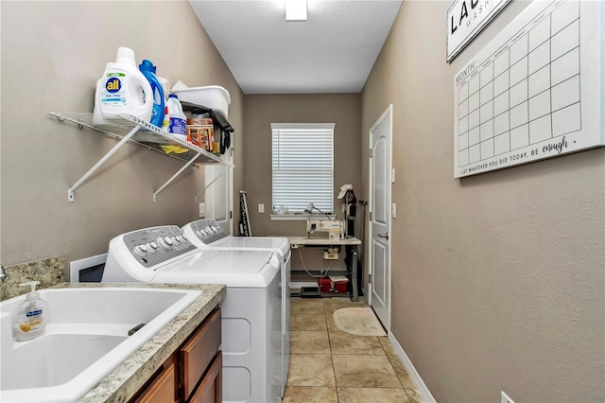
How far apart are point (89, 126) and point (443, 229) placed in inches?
65.5

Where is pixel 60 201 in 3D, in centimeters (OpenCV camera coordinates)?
(-86, 0, 103)

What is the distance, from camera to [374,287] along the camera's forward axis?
3.06 metres

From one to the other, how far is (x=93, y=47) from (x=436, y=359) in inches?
86.1

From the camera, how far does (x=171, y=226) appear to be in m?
1.59

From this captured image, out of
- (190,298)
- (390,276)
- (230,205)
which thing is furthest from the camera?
(230,205)

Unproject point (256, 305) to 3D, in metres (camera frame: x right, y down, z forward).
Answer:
(-0.18, 0.40, 1.11)

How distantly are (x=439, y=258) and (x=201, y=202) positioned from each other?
71.0 inches

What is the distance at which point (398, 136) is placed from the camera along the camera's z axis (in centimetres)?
228

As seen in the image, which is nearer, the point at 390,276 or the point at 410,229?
the point at 410,229

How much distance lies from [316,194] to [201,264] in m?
2.77

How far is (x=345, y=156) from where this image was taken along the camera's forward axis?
13.0ft

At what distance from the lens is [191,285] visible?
1.00 metres

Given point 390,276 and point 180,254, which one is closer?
point 180,254

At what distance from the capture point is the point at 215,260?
1373 mm

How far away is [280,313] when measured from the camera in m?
1.52

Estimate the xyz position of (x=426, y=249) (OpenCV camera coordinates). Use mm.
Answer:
(727, 279, 1692)

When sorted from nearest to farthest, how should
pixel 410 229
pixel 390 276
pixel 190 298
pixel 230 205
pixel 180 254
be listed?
pixel 190 298, pixel 180 254, pixel 410 229, pixel 390 276, pixel 230 205

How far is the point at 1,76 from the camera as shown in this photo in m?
0.82

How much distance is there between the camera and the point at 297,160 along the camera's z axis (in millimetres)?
3971

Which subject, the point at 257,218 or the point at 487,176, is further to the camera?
the point at 257,218

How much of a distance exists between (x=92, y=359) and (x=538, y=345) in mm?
1270

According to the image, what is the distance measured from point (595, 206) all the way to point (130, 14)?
195cm
